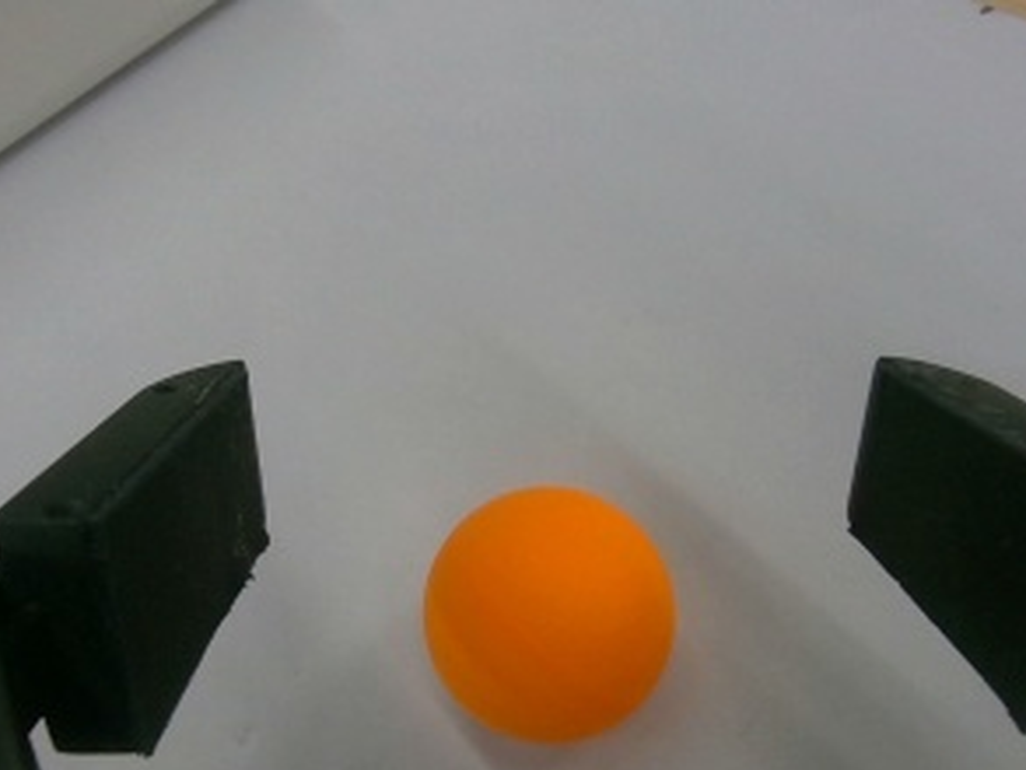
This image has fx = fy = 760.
the orange ball at (551,614) real width: 3.9 centimetres
camera-to-orange ball at (551,614) distance: 11.3 centimetres
